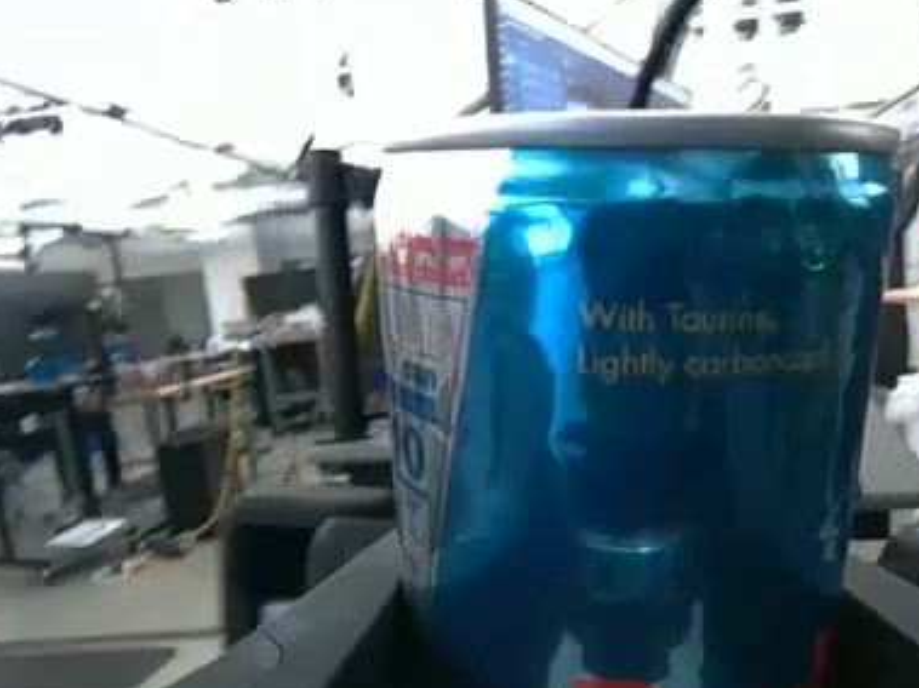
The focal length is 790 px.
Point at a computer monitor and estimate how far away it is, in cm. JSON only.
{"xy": [558, 71], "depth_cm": 93.8}
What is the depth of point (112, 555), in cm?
385.9
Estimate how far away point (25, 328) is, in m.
3.674
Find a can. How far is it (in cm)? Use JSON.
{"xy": [634, 260], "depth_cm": 6.2}
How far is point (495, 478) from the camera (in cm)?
7.1
